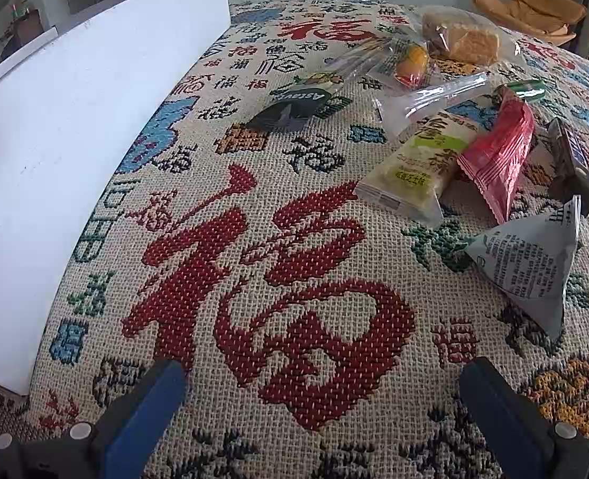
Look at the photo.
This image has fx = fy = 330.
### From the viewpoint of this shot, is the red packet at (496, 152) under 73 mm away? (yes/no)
No

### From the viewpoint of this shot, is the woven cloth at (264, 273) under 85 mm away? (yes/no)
No

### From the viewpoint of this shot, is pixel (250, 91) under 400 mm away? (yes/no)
Yes

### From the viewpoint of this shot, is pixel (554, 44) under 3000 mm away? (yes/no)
Yes

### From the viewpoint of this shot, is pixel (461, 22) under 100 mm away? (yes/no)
No

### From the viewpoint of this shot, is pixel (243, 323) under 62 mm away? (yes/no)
No

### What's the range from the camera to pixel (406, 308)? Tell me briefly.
Depth: 120 mm.

